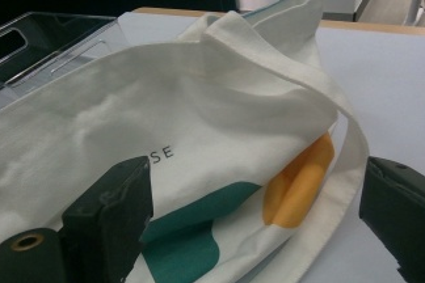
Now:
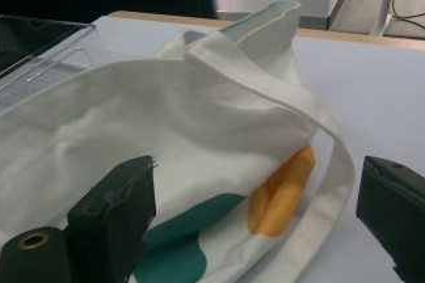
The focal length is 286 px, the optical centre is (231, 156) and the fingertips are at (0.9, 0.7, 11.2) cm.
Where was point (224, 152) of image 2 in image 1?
[240, 140]
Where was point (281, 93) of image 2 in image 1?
[297, 73]
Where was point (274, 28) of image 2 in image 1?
[295, 15]
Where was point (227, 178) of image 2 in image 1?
[242, 167]
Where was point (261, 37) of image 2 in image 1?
[280, 22]
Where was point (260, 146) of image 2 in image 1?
[277, 134]
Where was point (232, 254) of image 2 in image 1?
[246, 245]
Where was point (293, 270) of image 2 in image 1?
[306, 258]
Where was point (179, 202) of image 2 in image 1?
[192, 190]
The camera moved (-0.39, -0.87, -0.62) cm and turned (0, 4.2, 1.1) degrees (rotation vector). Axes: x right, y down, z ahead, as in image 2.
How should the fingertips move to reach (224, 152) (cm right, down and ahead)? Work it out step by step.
Match in image 1: (240, 140)
Lens distortion: small
With the camera's turn undone = (240, 140) rotated by (0, -4.2, -1.1) degrees = (219, 140)
Parallax in y = 140 - 152 = -12 px
Pixels from centre = 140 - 156 = -16 px
Depth = (focal length * move down - pixels from centre * move ahead) / parallax = (286 * (-0.87) - (-16) * (-0.62)) / (-12) = (-248.82 - 9.92) / (-12) = -258.74 / (-12) = 21.6 cm
Right of the camera = (x - centre x) * depth / focal length = (224 - 231) * 21.6 / 286 = -0.5 cm
Down from the camera = (y - centre y) * depth / focal length = (152 - 156) * 21.6 / 286 = -0.3 cm
Offset = (right, down, depth) - fingertips = (-0.5, -0.3, 21.6) - (0.9, 0.7, 11.2) = (-1.4, -1.0, 10.4) cm
Between the fingers? no
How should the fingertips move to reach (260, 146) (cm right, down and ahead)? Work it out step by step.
Match in image 1: (277, 134)
Lens distortion: small
With the camera's turn undone = (277, 134) rotated by (0, -4.2, -1.1) degrees = (255, 134)
Parallax in y = 134 - 146 = -12 px
Pixels from centre = 134 - 156 = -22 px
Depth = (focal length * move down - pixels from centre * move ahead) / parallax = (286 * (-0.87) - (-22) * (-0.62)) / (-12) = (-248.82 - 13.64) / (-12) = -262.46 / (-12) = 21.9 cm
Right of the camera = (x - centre x) * depth / focal length = (260 - 231) * 21.9 / 286 = 2.2 cm
Down from the camera = (y - centre y) * depth / focal length = (146 - 156) * 21.9 / 286 = -0.8 cm
Offset = (right, down, depth) - fingertips = (2.2, -0.8, 21.9) - (0.9, 0.7, 11.2) = (1.3, -1.5, 10.7) cm
Between the fingers? no
